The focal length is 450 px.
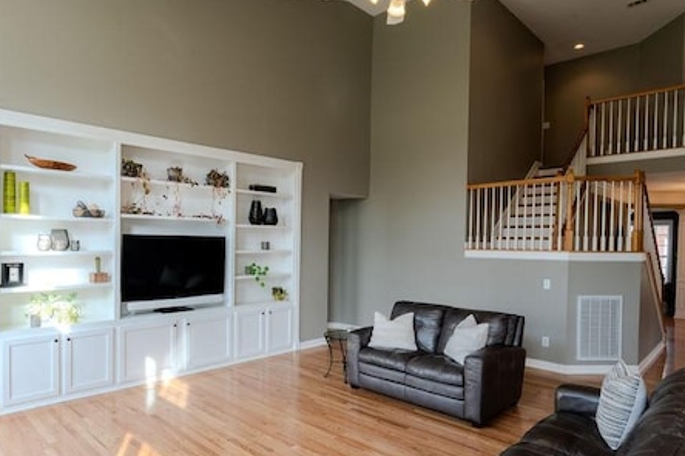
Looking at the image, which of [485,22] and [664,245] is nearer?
[485,22]

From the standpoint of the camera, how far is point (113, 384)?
4.43 metres

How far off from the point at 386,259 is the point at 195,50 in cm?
399

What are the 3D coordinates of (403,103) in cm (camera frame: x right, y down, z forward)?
(93, -190, 707)

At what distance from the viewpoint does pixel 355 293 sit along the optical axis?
7.58m

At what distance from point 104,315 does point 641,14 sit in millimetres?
9087

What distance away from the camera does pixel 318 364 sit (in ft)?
18.1

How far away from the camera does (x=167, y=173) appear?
16.9 feet

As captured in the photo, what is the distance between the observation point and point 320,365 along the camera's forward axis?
5.46 metres

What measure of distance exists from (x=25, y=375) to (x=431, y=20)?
6.61 meters

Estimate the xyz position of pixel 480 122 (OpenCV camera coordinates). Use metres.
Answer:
(1.98, -1.50, 6.59)

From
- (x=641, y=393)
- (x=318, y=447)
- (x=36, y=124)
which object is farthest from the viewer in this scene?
(x=36, y=124)

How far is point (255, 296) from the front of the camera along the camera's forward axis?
604 centimetres

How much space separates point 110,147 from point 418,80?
4.40 metres

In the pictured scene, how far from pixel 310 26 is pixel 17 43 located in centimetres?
363

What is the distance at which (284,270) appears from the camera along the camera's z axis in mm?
6325

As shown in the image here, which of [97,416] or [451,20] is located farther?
[451,20]

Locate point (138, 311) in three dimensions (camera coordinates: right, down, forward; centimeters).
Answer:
(-220, 91, 480)

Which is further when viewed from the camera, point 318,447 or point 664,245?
point 664,245

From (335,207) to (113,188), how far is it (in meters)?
3.98

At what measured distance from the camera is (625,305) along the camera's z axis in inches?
212

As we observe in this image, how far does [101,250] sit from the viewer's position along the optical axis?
443 centimetres

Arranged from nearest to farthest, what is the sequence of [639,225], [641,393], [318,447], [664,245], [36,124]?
1. [641,393]
2. [318,447]
3. [36,124]
4. [639,225]
5. [664,245]
